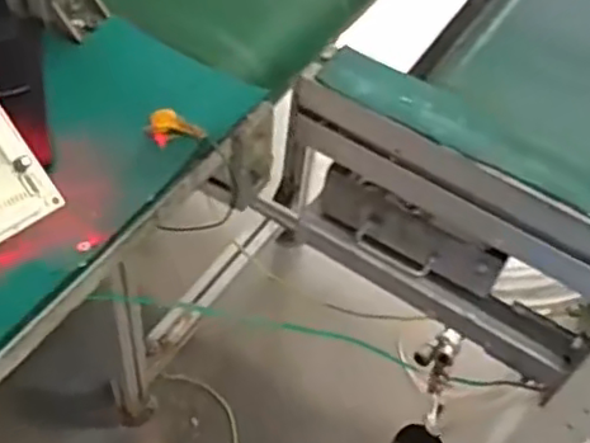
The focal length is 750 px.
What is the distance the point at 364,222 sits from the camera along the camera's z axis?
1.910 feet

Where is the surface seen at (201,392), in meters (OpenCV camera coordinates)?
(-0.147, 0.268, 1.148)

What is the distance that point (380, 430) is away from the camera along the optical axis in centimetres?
125.0

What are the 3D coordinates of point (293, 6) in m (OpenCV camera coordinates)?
(-0.002, -0.166, 0.603)

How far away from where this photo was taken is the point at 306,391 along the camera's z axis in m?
1.281

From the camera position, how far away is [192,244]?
1.466 meters

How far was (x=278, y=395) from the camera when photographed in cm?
128.2

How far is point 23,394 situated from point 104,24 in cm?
93.3

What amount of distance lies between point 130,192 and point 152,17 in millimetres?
173

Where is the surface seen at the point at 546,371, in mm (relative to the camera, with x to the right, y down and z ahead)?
(187, 113, 565)

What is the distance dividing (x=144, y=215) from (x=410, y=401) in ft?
2.917

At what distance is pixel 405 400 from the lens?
4.074 feet

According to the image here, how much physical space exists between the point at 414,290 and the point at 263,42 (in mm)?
221

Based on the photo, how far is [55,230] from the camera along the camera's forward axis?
0.435 m

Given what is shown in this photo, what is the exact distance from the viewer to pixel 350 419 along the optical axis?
1.266 m

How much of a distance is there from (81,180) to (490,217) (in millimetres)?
259

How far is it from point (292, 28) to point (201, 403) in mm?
718

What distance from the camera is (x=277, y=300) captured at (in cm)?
126.4
